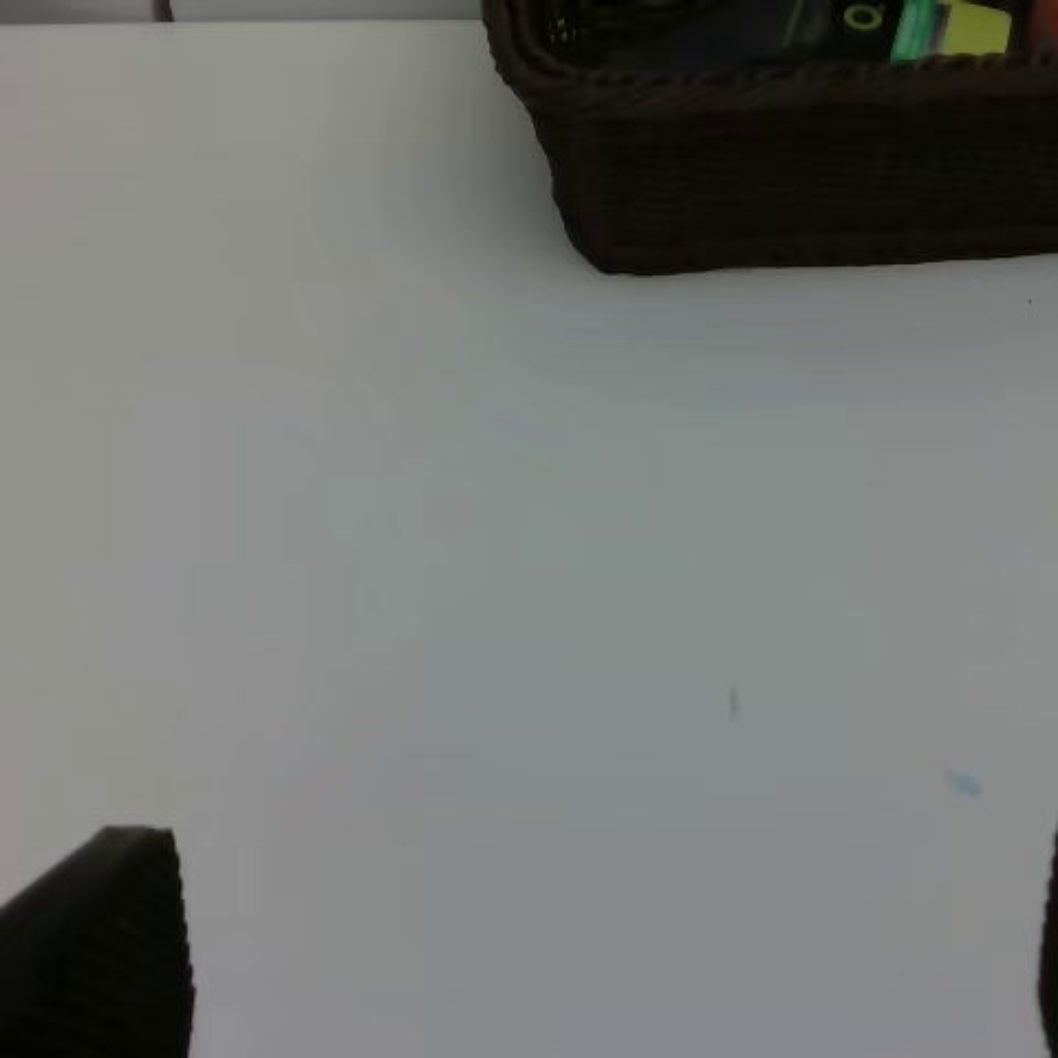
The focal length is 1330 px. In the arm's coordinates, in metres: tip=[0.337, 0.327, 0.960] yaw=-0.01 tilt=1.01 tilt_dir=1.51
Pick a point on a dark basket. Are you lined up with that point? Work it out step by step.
Dark basket: at (849, 177)
Spot straight below the gripper: below the picture
Offset right in the picture ≈ 0.115 m
Offset up in the picture ≈ 0.341 m
Picture right, in the arm's axes = (cos(yaw), sin(yaw)) = (cos(-0.01), sin(-0.01)) = (1.000, -0.010)
Picture up, in the arm's axes = (-sin(yaw), cos(yaw)) = (0.010, 1.000)
Move = offset right × picture right + offset up × picture up = 0.115 × (1.000, -0.010) + 0.341 × (0.010, 1.000) = (0.118, 0.340) m
Goal = tip + move = (0.337, 0.327) + (0.118, 0.340) = (0.455, 0.667) m
Length of the move = √(0.118² + 0.340²) = 0.360 m
Lined up (within 0.02 m)? 0.360 ≥ 0.02, so no
